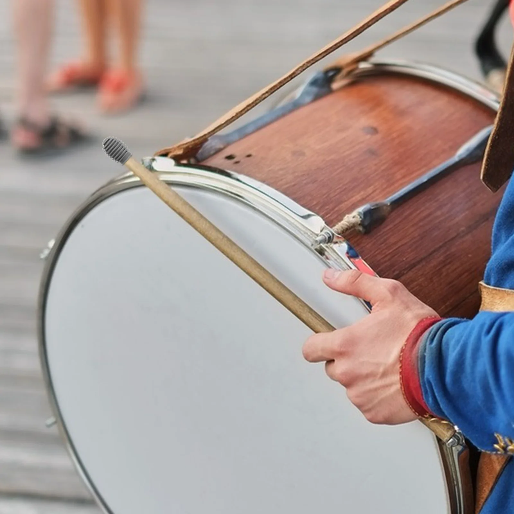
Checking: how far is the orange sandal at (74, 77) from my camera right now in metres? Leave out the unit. 3.66
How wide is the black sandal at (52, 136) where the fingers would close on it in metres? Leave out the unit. 0.10
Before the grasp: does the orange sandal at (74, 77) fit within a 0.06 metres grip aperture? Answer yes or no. no
